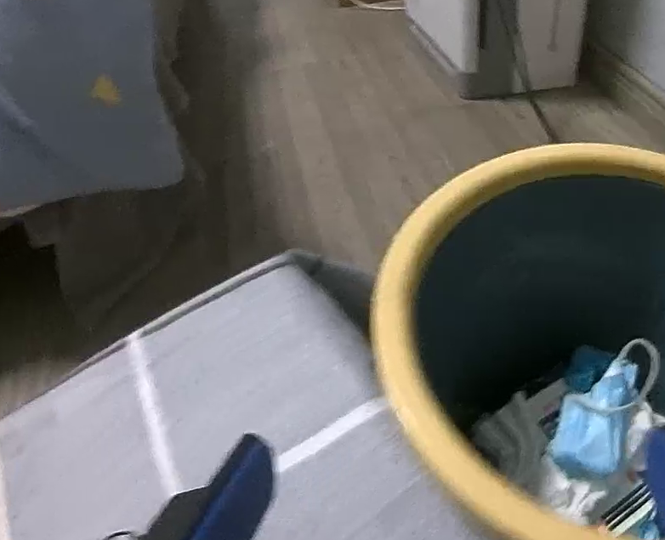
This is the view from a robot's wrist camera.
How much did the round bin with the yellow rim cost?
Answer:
The photo doesn't show what the bin cost, so I can't tell.
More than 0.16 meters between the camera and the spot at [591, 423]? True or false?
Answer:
True.
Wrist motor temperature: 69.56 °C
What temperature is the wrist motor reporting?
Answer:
The wrist motor is reporting 69.56 °C.
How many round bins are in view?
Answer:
There is one round bin in view.
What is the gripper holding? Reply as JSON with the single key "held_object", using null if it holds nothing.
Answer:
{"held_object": null}
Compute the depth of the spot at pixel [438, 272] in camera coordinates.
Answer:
0.272 meters.
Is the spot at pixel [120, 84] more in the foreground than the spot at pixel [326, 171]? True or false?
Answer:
True.
